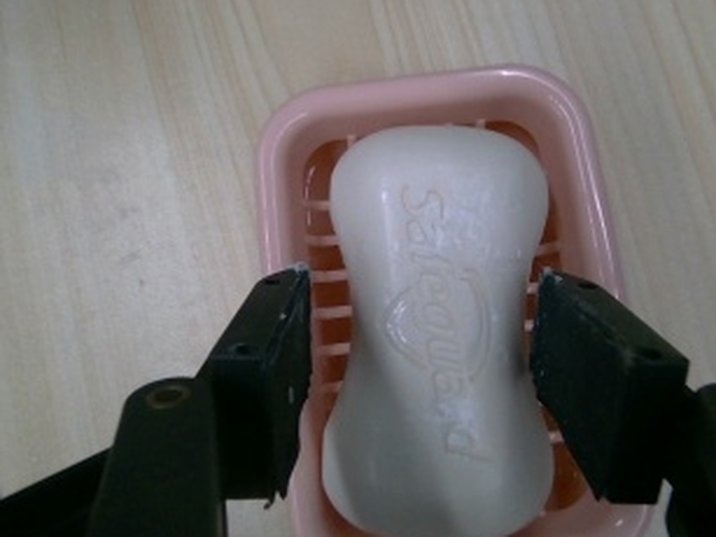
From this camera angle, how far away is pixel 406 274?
0.087m

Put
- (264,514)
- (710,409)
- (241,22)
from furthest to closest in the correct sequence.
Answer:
(241,22), (264,514), (710,409)

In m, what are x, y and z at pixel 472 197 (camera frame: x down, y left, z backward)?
(-0.012, -0.020, -0.087)

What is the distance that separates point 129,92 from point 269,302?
4.63 inches

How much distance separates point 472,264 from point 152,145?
12.0 centimetres

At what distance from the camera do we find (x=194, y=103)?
0.163 metres

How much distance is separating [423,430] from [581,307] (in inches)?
1.28

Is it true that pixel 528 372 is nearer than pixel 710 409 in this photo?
No

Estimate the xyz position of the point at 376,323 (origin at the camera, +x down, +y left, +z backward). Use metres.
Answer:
(0.009, -0.003, -0.088)

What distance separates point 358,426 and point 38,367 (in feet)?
0.387

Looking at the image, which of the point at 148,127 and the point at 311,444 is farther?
the point at 148,127

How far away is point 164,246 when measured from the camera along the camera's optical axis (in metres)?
0.158

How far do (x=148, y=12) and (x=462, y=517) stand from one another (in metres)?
0.174

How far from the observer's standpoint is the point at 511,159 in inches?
3.55

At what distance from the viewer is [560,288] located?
8.6cm

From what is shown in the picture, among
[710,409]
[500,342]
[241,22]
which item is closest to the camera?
[710,409]

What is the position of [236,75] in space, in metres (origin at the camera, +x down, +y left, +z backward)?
(-0.062, 0.039, -0.164)

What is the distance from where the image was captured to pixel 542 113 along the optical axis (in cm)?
12.5

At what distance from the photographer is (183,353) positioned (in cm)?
15.3

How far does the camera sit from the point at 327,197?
12.7 centimetres

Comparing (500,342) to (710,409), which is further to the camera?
(500,342)

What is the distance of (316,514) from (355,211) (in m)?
0.070

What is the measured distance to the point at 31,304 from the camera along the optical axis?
0.158m
